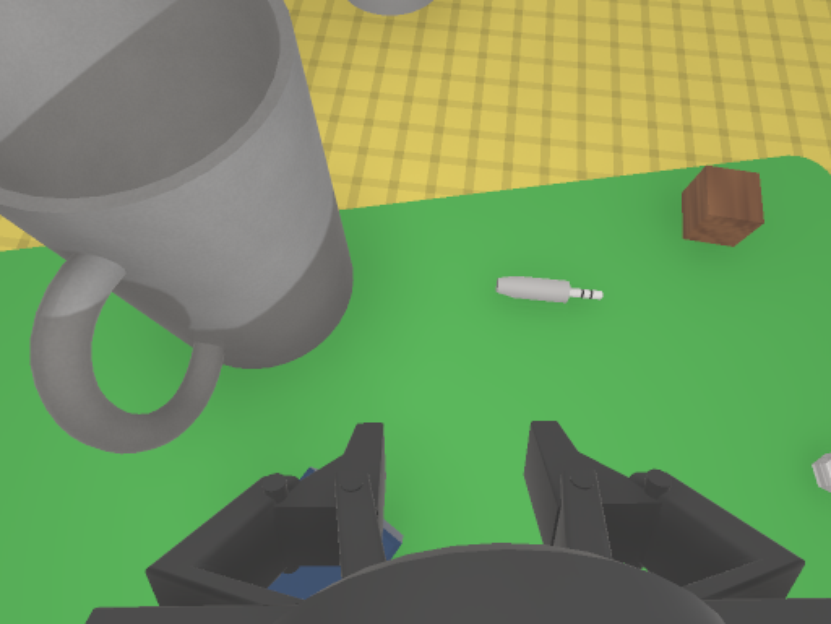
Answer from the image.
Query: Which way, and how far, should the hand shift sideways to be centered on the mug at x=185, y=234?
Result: 5.6 cm left
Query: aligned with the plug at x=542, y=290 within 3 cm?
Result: No
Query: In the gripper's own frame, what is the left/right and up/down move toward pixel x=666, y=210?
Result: 10.2 cm right / 2.5 cm up
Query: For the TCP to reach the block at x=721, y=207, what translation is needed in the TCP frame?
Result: 11.2 cm right / 3.2 cm up / 9.9 cm forward
